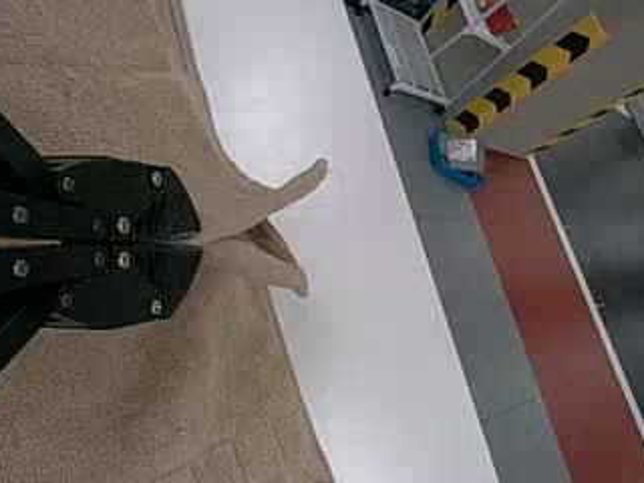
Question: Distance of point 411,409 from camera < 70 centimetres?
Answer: Yes.

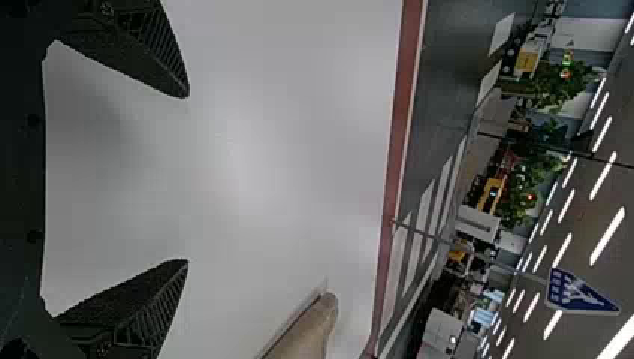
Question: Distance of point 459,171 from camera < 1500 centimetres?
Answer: Yes.

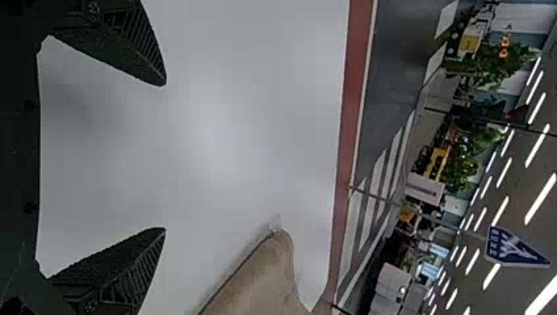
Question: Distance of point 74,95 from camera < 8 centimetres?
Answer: No.

